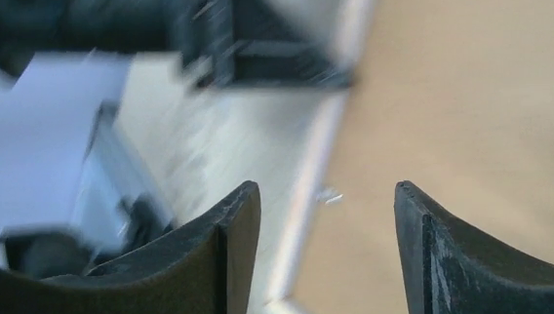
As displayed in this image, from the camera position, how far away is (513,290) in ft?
0.171

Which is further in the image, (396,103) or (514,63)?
(396,103)

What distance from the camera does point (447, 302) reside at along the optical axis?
8.3cm

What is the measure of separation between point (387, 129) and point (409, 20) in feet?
0.223

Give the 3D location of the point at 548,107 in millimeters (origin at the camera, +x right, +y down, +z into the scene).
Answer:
(130, -24, 187)

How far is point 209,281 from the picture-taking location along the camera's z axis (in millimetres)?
92

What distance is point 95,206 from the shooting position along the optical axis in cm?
64.3

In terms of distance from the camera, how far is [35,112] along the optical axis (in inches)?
24.02

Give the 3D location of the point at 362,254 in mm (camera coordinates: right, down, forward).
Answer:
(56, 63, 273)

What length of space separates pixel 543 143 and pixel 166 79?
1.343ft

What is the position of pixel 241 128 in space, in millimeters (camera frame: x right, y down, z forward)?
(-30, -26, 384)

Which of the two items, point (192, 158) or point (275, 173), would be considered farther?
point (192, 158)

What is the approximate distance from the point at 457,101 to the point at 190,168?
29.6cm

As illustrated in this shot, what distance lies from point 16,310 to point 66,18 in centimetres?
22.7

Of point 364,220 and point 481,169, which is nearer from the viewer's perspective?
point 481,169

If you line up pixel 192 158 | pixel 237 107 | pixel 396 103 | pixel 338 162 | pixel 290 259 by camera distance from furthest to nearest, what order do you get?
pixel 192 158 → pixel 237 107 → pixel 290 259 → pixel 338 162 → pixel 396 103

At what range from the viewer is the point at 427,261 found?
0.324 ft

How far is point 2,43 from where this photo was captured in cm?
24.1

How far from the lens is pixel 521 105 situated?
0.649 feet

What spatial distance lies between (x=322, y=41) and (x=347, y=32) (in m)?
0.025

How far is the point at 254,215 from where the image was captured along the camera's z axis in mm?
139

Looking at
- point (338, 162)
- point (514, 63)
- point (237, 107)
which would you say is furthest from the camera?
point (237, 107)

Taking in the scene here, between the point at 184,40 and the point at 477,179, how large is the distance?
0.172m
